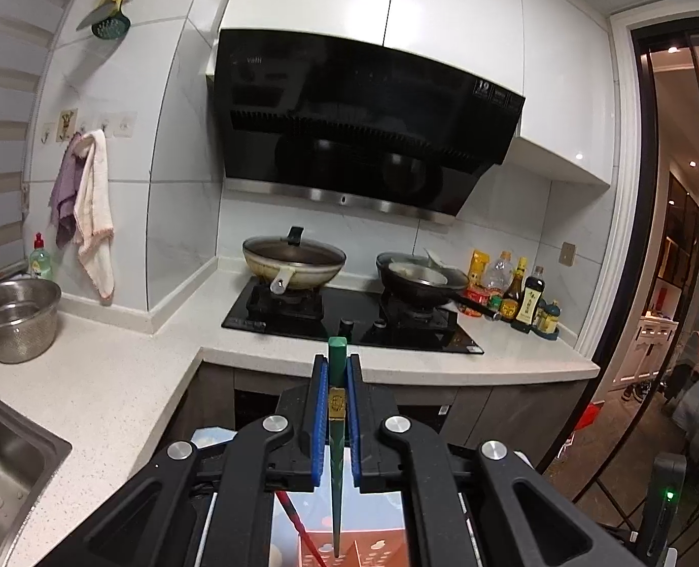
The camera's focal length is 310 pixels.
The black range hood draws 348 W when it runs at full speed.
> I'm trying to tell which is farther from the camera, the spot at pixel <501, 277> or the spot at pixel <224, 95>.
the spot at pixel <501, 277>
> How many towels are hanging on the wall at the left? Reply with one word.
Two
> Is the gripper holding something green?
Yes, it is.
> Can you estimate how far the red chopstick at <303, 535> is from the spot at pixel <231, 162>?
42 inches
> What depth does the camera see the red chopstick at <303, 535> at?
9 inches
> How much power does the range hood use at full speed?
348 W
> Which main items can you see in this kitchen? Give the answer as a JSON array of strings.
["range hood", "gas stove", "covered pan", "wok", "bottles", "towels", "metal pot", "sink", "cabinets"]
